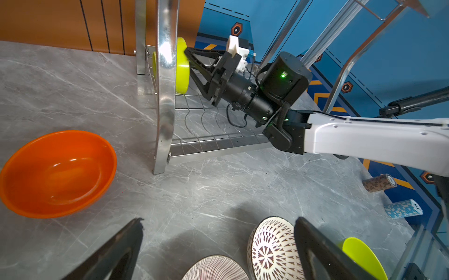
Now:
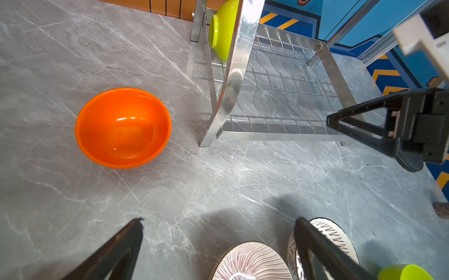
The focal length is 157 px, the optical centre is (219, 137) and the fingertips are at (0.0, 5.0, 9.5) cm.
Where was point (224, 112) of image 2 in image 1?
[165, 139]
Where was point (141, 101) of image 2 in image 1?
[81, 141]
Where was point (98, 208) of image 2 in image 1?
[35, 268]
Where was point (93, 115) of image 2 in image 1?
[22, 166]
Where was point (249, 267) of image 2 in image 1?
out of view
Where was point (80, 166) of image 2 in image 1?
[9, 226]
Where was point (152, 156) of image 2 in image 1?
[97, 196]
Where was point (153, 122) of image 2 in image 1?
[98, 160]
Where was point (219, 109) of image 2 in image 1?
[159, 137]
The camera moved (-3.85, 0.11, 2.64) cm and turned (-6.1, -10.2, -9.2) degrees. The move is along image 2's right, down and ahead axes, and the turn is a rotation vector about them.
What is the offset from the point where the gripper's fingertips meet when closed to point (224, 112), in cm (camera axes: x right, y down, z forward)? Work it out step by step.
Same point in image 1: (165, 139)
Lens distortion: small
With the camera's turn undone = (165, 139) rotated by (6.1, 10.2, 9.2) degrees = (196, 116)
Shift in x = 196 - 224 = -28 px
Pixels from centre = 196 - 219 = -23 px
Depth = (focal length * move right - pixels from centre * move ahead) / shift = (157 * (-3.85) - (-23) * 2.64) / (-28) = (-604.45 - (-60.72)) / (-28) = -543.73 / (-28) = 19.4 cm
Right of the camera: about 0.5 cm
Down from the camera: about -2.9 cm
From the fingertips = (right, down, depth) - fingertips = (0.5, -2.9, 19.4) - (0.0, 5.0, 9.5) = (0.5, -7.9, 9.9) cm
Between the fingers? no
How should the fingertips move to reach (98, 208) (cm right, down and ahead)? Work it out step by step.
Same point in image 1: (35, 268)
Lens distortion: small
With the camera's turn undone = (35, 268) rotated by (6.1, 10.2, 9.2) degrees = (86, 202)
Shift in x = 86 - 98 = -12 px
Pixels from centre = 86 - 219 = -133 px
Depth = (focal length * move right - pixels from centre * move ahead) / shift = (157 * (-3.85) - (-133) * 2.64) / (-12) = (-604.45 - (-351.12)) / (-12) = -253.33 / (-12) = 21.1 cm
Right of the camera: about -16.3 cm
Down from the camera: about 9.0 cm
From the fingertips = (right, down, depth) - fingertips = (-16.3, 9.0, 21.1) - (0.0, 5.0, 9.5) = (-16.3, 4.0, 11.6) cm
Between the fingers? no
